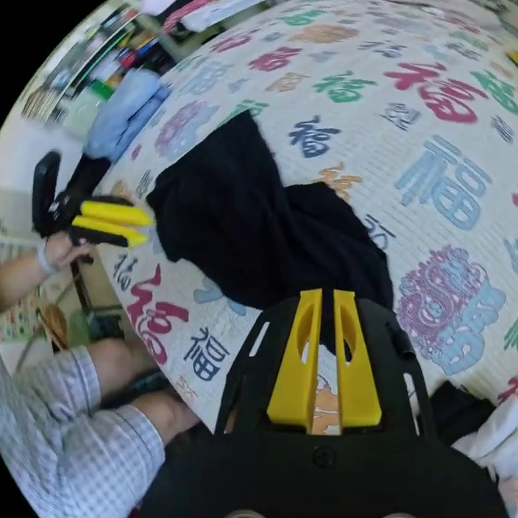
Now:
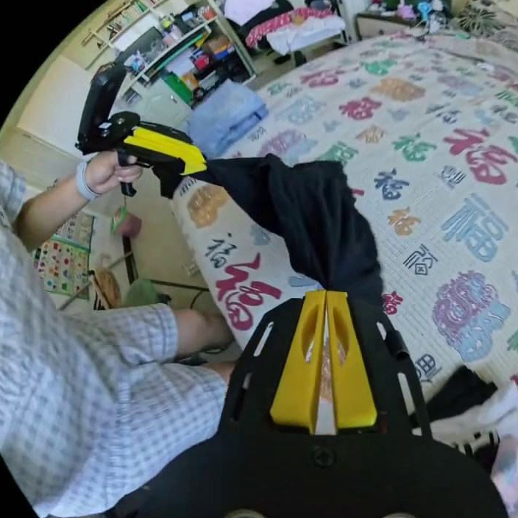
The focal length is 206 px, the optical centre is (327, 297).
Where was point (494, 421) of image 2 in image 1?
[491, 451]
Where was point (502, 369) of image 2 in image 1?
[499, 375]
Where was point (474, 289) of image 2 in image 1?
[455, 273]
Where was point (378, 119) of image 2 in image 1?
[296, 65]
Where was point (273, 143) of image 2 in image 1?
[171, 122]
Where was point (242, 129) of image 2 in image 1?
[143, 118]
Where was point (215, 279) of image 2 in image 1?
[126, 304]
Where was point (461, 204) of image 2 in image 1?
[421, 150]
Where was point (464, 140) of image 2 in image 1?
[414, 74]
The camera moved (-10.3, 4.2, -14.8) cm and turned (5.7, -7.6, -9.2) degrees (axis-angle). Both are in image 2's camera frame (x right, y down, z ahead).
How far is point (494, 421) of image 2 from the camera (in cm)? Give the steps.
Match in image 1: (491, 451)
Lens distortion: too large to triangulate
Estimated depth ~ 29.4 cm
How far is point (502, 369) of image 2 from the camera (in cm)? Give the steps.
Match in image 1: (499, 375)
Lens distortion: too large to triangulate
Estimated depth ~ 37.5 cm
